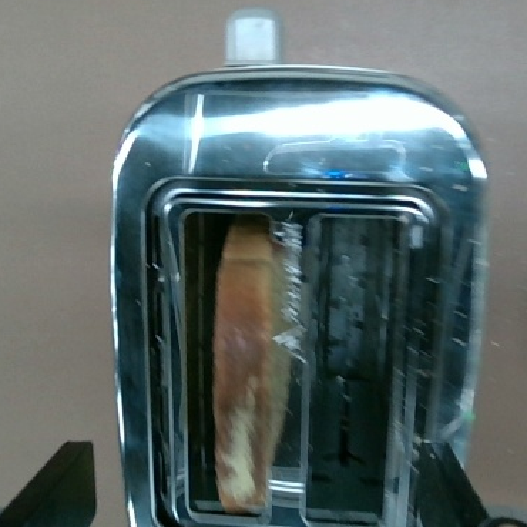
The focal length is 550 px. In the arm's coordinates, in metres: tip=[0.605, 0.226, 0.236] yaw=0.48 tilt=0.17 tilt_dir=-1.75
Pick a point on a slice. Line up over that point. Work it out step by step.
Slice: pixel (247, 366)
Where the gripper would land: (269, 415)
Offset right in the picture ≈ -0.007 m
Offset up in the picture ≈ 0.017 m
Picture right, in the arm's axes = (cos(yaw), sin(yaw)) = (cos(0.48), sin(0.48)) = (0.887, 0.462)
Picture up, in the arm's axes = (-sin(yaw), cos(yaw)) = (-0.462, 0.887)
Move = offset right * picture right + offset up * picture up = -0.007 * (0.887, 0.462) + 0.017 * (-0.462, 0.887) = (-0.014, 0.012) m
Target = tip + move = (0.605, 0.226) + (-0.014, 0.012) = (0.591, 0.238) m
Length of the move = sqrt((-0.014)^2 + 0.012^2) = 0.018 m
Already lined up (within 0.02 m)? 0.018 < 0.02, so yes
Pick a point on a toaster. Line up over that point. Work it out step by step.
Toaster: pixel (304, 118)
Where the gripper would land: (269, 415)
Offset right in the picture ≈ 0.010 m
Offset up in the picture ≈ 0.096 m
Picture right, in the arm's axes = (cos(yaw), sin(yaw)) = (cos(0.48), sin(0.48)) = (0.887, 0.462)
Picture up, in the arm's axes = (-sin(yaw), cos(yaw)) = (-0.462, 0.887)
Move = offset right * picture right + offset up * picture up = 0.010 * (0.887, 0.462) + 0.096 * (-0.462, 0.887) = (-0.035, 0.090) m
Target = tip + move = (0.605, 0.226) + (-0.035, 0.090) = (0.570, 0.316) m
Length of the move = sqrt((-0.035)^2 + 0.090^2) = 0.097 m
Already lined up (within 0.02 m)? 0.097 >= 0.02, so no
